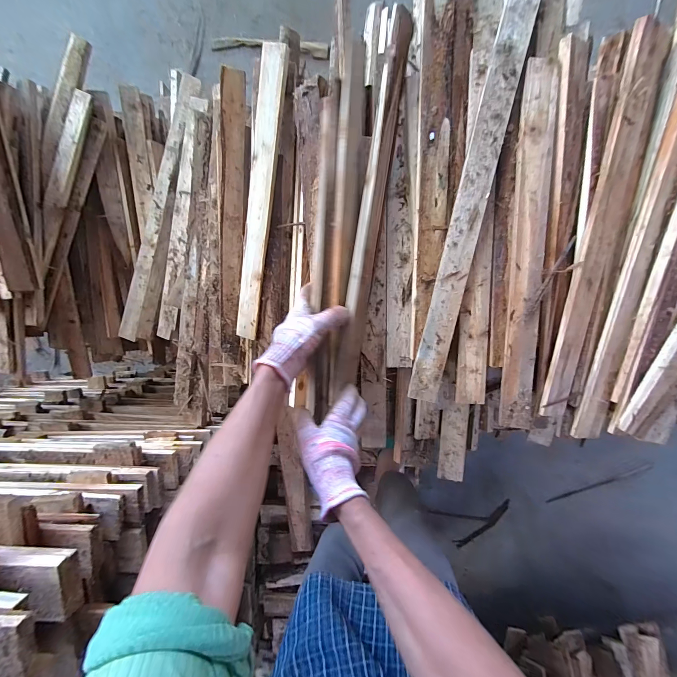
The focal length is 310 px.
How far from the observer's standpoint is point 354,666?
1.430 feet

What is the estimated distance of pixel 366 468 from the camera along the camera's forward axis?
991 millimetres

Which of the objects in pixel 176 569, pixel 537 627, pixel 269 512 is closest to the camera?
pixel 176 569

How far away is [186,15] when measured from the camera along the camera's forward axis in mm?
1271

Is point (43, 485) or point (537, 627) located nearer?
point (43, 485)

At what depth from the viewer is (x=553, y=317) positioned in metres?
0.444

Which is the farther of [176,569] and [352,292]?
[352,292]

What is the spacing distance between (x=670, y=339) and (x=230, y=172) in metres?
0.708

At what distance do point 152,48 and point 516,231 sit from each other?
1688mm

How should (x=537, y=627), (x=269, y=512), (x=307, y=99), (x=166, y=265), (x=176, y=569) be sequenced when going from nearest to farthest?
(x=176, y=569)
(x=307, y=99)
(x=166, y=265)
(x=269, y=512)
(x=537, y=627)

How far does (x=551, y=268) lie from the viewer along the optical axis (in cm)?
44.0

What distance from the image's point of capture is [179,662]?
178 millimetres

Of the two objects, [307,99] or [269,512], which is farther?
[269,512]

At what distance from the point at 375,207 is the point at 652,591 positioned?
2025mm

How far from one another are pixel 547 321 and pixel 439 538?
4.467 feet

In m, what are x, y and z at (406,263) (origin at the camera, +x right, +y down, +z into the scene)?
(0.105, -0.116, 0.479)

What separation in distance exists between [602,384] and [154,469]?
28.50 inches

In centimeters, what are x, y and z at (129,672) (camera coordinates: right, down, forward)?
(-11.4, 18.3, 17.0)

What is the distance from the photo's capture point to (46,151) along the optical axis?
668 millimetres

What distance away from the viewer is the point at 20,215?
63.0cm

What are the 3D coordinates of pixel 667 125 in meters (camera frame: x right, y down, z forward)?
(0.409, -0.265, 0.385)

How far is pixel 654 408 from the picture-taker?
405mm

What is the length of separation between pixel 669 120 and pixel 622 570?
1.791 metres
